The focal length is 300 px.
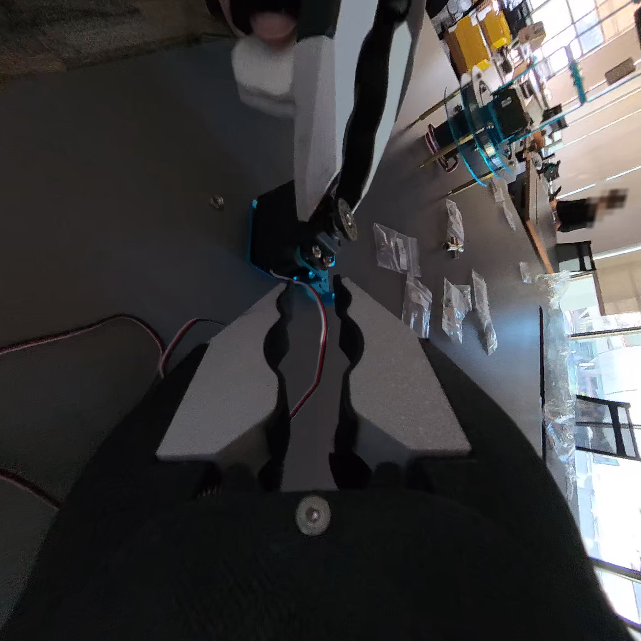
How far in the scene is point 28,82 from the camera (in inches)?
4.35

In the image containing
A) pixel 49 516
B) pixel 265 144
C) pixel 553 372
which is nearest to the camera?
pixel 49 516

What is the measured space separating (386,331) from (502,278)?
1.565 ft

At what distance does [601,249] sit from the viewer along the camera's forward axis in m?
4.174

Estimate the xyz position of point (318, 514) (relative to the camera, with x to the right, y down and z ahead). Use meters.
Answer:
(0.000, 0.034, 0.054)

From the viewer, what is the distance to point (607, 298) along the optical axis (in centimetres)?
381.3

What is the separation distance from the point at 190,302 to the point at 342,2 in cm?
12.8

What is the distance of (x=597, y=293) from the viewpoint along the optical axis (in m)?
3.836

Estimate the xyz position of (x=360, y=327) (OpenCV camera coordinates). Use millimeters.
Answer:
(13, 2, 100)

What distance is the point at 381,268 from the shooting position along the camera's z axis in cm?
25.2

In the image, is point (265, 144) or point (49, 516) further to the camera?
point (265, 144)

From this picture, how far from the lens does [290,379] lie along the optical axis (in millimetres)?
169

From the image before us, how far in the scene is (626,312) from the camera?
359.1 cm

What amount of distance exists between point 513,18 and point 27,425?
248.16 inches

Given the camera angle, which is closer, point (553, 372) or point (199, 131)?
point (199, 131)

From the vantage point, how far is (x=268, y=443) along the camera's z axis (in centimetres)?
7.3

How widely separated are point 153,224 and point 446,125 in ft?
1.157

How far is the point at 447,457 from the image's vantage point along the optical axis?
65 mm

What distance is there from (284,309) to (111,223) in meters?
0.081

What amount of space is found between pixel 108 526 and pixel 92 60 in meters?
1.567

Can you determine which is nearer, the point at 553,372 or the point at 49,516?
the point at 49,516

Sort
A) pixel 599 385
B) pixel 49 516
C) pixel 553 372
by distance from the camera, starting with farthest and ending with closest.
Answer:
1. pixel 599 385
2. pixel 553 372
3. pixel 49 516

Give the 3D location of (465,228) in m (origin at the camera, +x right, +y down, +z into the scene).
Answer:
(0.200, -0.127, 0.408)
